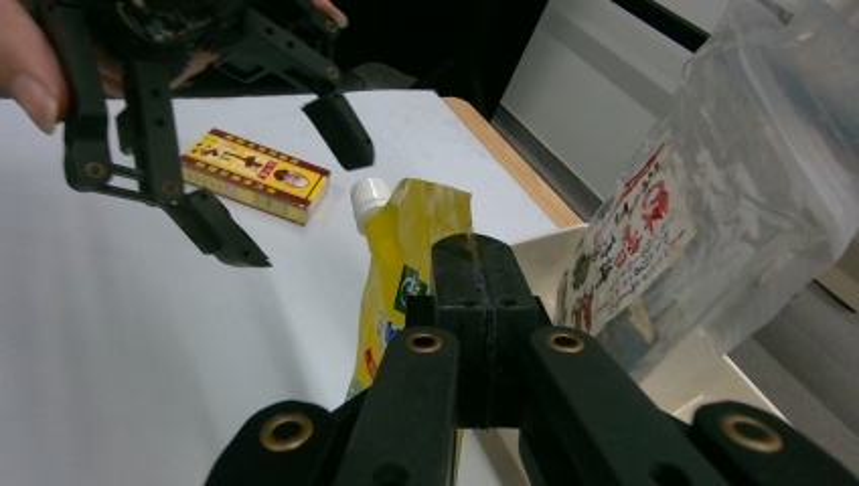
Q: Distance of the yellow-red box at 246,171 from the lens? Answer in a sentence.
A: The camera is separated from the yellow-red box at 246,171 by 38.8 cm.
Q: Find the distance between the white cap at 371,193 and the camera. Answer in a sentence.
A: The camera sees the white cap at 371,193 at a depth of 20.3 cm.
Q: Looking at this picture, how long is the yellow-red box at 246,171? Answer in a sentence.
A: Along its longest axis, the yellow-red box at 246,171 measures 12.4 cm.
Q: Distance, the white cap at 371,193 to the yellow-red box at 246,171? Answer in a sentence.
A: Taking depth into account, the white cap at 371,193 and the yellow-red box at 246,171 are 23.2 cm apart.
